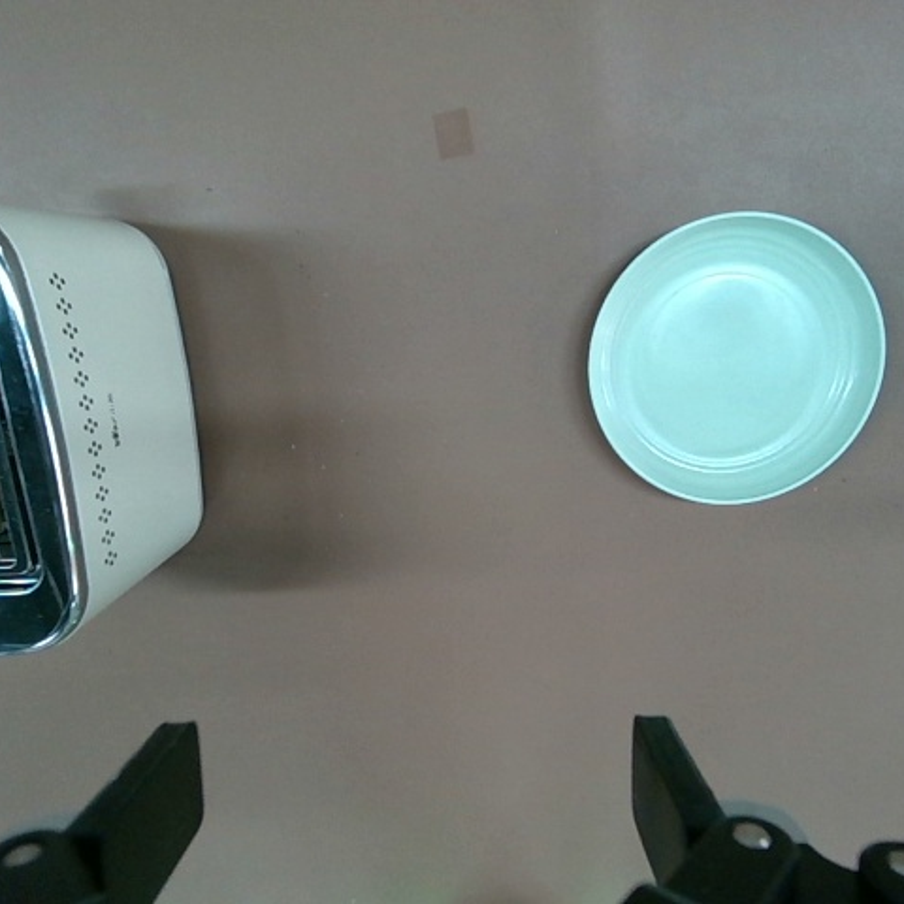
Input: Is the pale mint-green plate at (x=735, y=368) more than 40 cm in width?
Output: No.
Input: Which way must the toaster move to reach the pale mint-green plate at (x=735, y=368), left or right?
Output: right
